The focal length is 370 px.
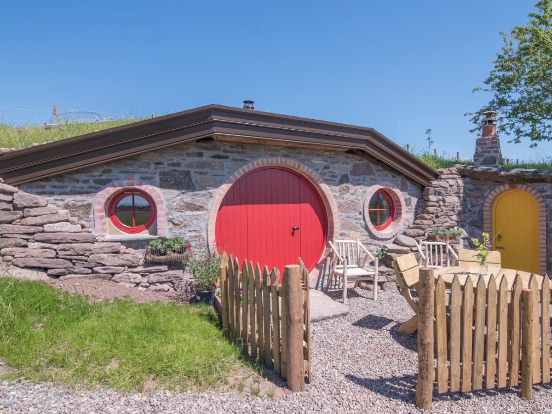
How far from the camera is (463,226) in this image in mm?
8424

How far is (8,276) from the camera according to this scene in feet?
17.7

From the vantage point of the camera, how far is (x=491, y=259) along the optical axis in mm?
5303

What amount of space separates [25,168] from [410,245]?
705 centimetres

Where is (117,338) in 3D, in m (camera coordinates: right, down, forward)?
(-1.67, 1.40, 4.08)

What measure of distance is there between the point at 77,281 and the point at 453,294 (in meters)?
5.26

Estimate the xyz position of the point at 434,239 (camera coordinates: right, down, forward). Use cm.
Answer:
(354, 73, 807)

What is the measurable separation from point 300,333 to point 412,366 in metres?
1.53

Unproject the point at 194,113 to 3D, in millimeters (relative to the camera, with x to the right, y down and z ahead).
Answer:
(-1298, -1506, 6100)

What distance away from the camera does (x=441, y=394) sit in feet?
11.2

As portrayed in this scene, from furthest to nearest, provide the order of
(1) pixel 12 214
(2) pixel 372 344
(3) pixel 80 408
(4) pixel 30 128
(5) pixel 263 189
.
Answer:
(4) pixel 30 128 > (5) pixel 263 189 > (1) pixel 12 214 > (2) pixel 372 344 > (3) pixel 80 408

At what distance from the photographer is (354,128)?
742 centimetres

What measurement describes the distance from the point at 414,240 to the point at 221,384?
5696mm

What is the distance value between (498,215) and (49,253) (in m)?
8.82

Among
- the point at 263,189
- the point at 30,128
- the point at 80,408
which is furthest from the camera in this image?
the point at 30,128

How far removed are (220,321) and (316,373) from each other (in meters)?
1.69

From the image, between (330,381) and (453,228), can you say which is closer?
(330,381)

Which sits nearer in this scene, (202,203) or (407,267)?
(407,267)

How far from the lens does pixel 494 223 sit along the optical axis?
8.26 meters

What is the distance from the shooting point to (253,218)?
23.4 ft

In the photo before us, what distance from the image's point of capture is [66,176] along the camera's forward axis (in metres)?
6.00

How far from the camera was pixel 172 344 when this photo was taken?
4089 mm

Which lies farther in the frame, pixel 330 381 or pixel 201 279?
pixel 201 279
